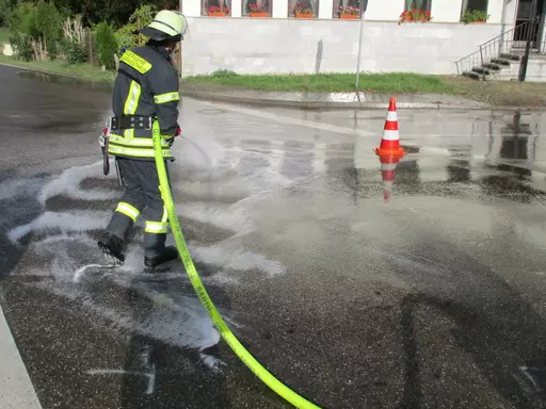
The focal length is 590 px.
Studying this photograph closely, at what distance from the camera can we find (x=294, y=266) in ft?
15.9

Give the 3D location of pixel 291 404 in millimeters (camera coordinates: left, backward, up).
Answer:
(-95, -3027, -1026)

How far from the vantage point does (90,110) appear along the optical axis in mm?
13808

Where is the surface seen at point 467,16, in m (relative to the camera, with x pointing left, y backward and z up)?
(-6.91, -20.93, 6.69)

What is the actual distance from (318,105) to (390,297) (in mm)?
11843

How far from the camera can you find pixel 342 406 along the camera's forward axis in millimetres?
3048

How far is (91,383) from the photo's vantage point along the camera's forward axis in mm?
3163

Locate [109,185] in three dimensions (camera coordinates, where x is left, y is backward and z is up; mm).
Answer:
(1998, -7098, 228)

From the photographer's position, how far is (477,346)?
3.66 meters

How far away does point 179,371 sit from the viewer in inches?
130

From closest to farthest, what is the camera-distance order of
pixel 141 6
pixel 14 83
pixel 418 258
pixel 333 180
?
pixel 418 258 < pixel 333 180 < pixel 14 83 < pixel 141 6

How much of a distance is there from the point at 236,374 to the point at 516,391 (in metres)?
1.53

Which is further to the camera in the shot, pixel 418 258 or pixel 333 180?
pixel 333 180

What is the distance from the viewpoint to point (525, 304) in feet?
13.9

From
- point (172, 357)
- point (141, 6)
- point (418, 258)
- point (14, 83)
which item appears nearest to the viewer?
point (172, 357)

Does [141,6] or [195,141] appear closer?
[195,141]

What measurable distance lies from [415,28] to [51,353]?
65.5 feet

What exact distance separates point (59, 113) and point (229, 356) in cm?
1108

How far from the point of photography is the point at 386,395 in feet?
10.3

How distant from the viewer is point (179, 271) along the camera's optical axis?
4693 mm

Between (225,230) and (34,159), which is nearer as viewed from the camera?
(225,230)

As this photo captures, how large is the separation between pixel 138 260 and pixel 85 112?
947 centimetres

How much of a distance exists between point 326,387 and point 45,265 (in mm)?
2649
